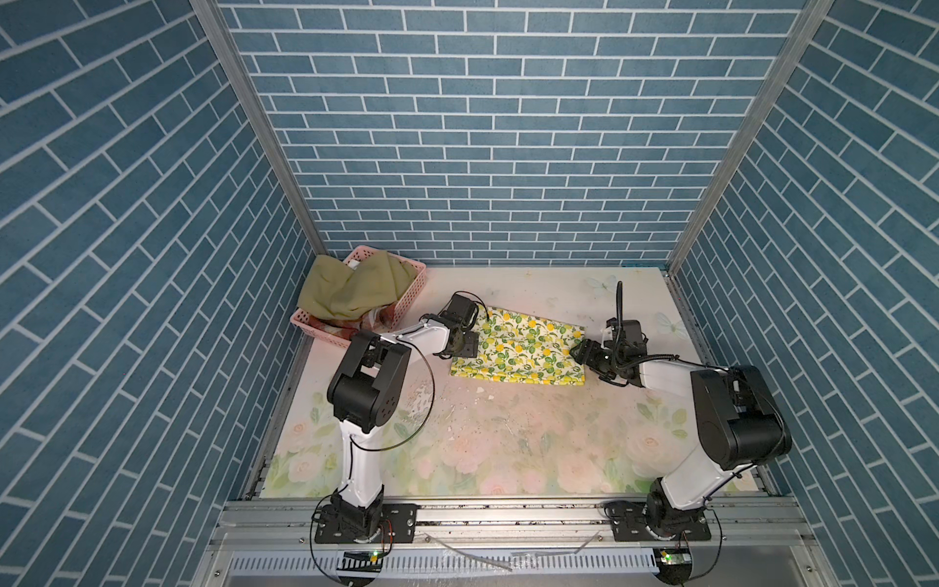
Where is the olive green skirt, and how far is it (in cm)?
(330, 288), 108.8 cm
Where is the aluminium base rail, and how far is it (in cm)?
(523, 544), 73.3 cm
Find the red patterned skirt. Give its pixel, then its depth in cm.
(378, 319), 94.6 cm
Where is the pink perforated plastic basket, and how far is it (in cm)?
(298, 318), 102.2 cm
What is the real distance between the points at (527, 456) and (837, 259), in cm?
74.1
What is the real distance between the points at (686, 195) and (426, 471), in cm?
104.2
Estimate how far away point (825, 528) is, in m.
0.71
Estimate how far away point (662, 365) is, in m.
0.65
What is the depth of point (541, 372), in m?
0.98
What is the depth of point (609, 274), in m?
1.24
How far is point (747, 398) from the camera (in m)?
0.53
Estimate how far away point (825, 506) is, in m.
0.71
